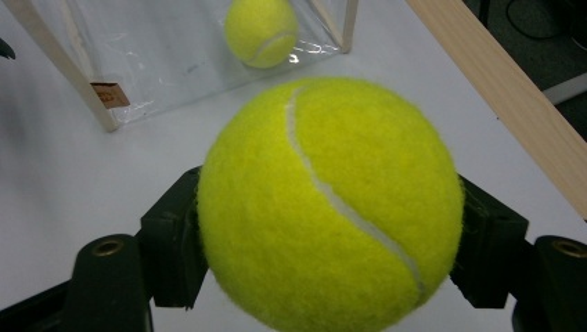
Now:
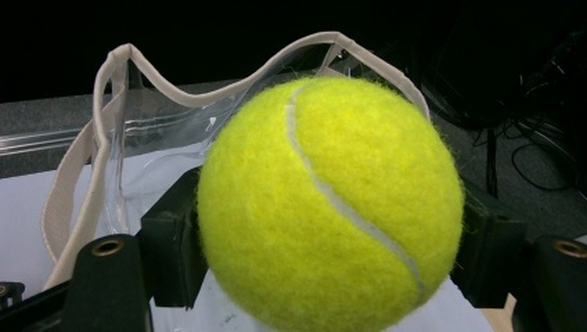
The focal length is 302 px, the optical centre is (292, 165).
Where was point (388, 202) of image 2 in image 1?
moved
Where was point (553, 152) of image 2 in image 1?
[552, 0]
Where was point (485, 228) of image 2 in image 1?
on the gripper
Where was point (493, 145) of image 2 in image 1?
[487, 1]
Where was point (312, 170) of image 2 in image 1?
moved
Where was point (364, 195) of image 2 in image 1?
moved
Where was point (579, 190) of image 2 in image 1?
[573, 36]
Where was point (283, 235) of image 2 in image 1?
moved
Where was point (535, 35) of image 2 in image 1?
out of view
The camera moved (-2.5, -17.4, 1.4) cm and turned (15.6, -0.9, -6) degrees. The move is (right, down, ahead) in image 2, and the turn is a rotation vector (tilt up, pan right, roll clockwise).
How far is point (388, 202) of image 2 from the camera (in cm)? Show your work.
In image 1: it moved, so can't triangulate
Estimated depth ≈ 5.2 cm
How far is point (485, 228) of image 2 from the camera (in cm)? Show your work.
In image 1: it moves with the camera, so can't triangulate
Estimated depth ≈ 6.9 cm
